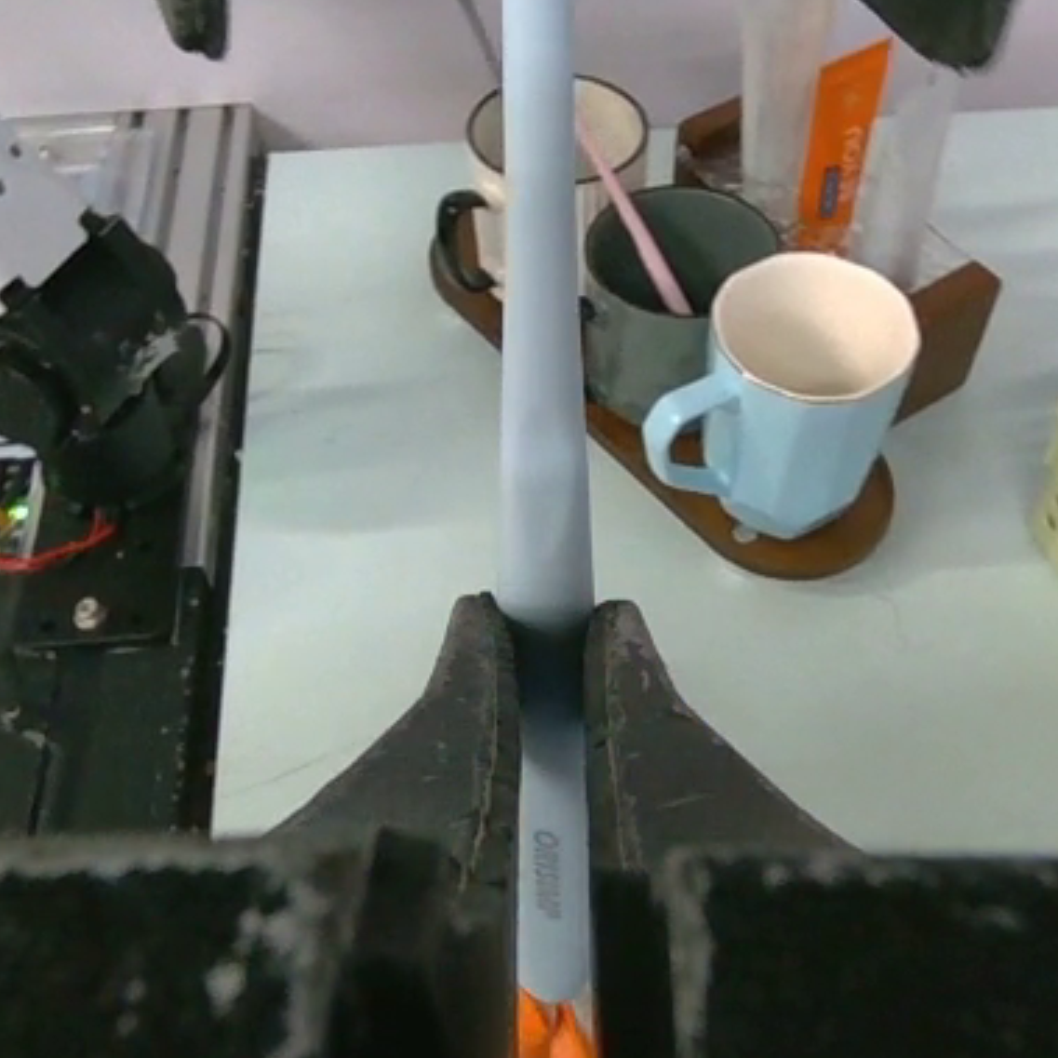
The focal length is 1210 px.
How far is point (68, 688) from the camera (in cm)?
53.3
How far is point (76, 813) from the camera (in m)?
0.50
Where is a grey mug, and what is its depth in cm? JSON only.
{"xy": [646, 347], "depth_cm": 53.8}
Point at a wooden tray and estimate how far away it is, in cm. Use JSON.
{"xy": [827, 551], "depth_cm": 55.1}
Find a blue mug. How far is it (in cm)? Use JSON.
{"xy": [794, 397], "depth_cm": 46.0}
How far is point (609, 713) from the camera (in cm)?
10.2
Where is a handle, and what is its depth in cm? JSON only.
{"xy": [696, 397], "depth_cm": 47.3}
